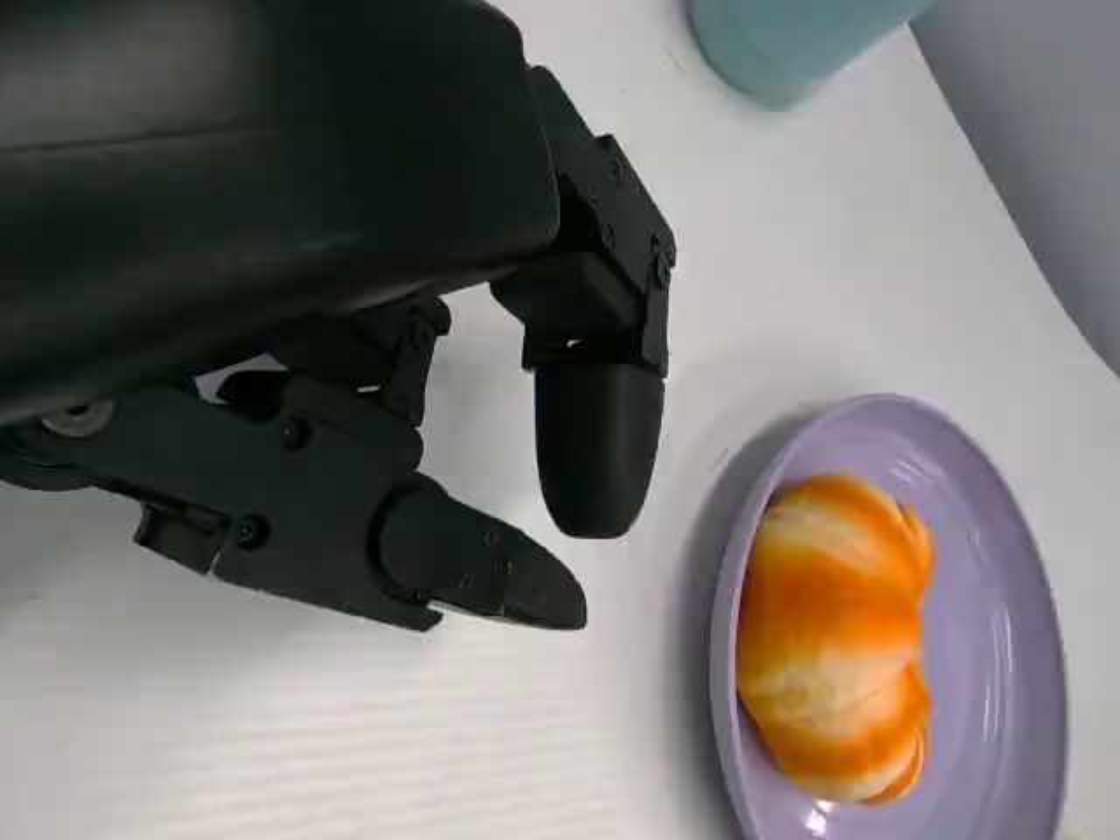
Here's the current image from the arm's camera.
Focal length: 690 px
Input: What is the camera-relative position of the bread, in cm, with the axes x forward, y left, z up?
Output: (19.7, -7.6, -7.8)
